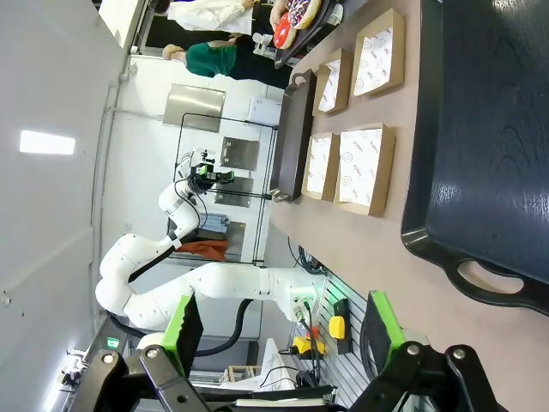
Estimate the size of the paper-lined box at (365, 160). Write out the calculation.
Real size ≈ 15.1 cm
Edge pixels: (360, 213), (369, 124)
Size in the image = √((369 - 360)² + (213 - 124)²) = 89 px
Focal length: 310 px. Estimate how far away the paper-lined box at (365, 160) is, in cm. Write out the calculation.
Distance = focal length × real size / size in the image = 310 × 15.1 / 89 = 52.6 cm
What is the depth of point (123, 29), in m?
3.504
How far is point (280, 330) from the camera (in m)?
3.622
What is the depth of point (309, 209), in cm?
78.5
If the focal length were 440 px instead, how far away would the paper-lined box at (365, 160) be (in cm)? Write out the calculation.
Distance = focal length × real size / size in the image = 440 × 15.1 / 89 = 74.7 cm
